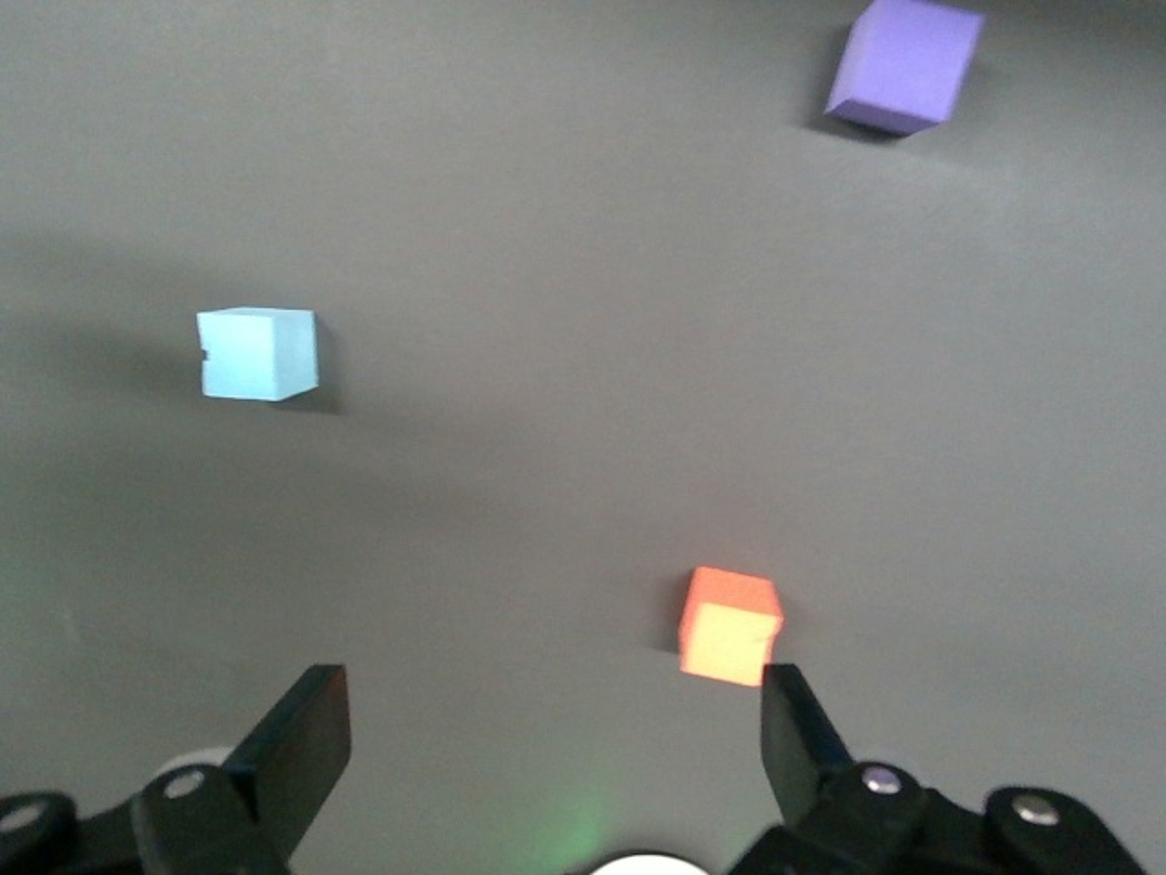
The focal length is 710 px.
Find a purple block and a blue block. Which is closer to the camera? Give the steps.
Purple block: at (906, 62), depth ≈ 42.2 cm
Blue block: at (257, 356), depth ≈ 51.3 cm
Compare the depths: 42.2 < 51.3
Answer: purple block
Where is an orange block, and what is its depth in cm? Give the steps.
Location: (729, 626)
Endpoints: (718, 681), (742, 572)
Span in pixels = sqrt((742 - 718)^2 + (681 - 572)^2) = 112 px
Actual span ≈ 8.9 cm
Depth = focal length * actual span / span in pixels = 710 * 8.9 / 112 = 56.4 cm
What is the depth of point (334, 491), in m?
0.599
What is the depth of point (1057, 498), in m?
0.541
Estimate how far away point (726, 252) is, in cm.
51.6
